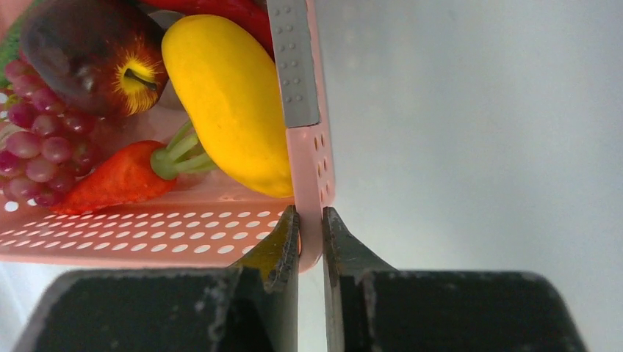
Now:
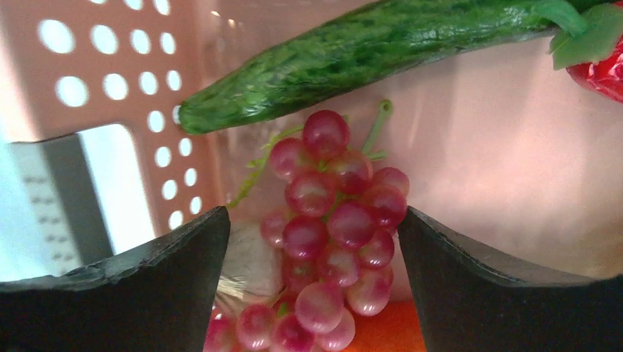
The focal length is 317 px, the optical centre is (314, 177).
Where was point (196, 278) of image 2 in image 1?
on the gripper
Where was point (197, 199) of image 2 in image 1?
out of view
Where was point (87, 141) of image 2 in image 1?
out of view
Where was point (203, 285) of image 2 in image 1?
on the gripper
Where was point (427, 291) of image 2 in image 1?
on the gripper
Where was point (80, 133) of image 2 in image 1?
out of view
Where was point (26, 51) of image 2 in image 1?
out of view
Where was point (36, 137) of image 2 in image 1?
out of view
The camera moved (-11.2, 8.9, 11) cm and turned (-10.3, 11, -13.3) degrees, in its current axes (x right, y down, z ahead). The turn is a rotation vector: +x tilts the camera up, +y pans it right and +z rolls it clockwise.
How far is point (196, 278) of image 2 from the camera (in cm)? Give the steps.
Match in image 1: it moves with the camera, so can't triangulate
Depth by eye ≈ 11.0 cm
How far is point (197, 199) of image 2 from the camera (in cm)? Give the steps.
Match in image 1: out of view, so can't triangulate
Depth by eye ≈ 14.9 cm
